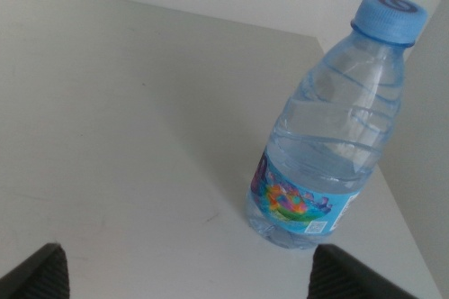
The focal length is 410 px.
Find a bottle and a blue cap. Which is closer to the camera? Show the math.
Bottle: pixel (330, 133), depth ≈ 22.7 cm
Blue cap: pixel (389, 19), depth ≈ 19.3 cm
Depths: 19.3 < 22.7
Closer: blue cap
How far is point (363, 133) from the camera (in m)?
0.222
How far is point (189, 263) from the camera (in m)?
0.266
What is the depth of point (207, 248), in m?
0.278
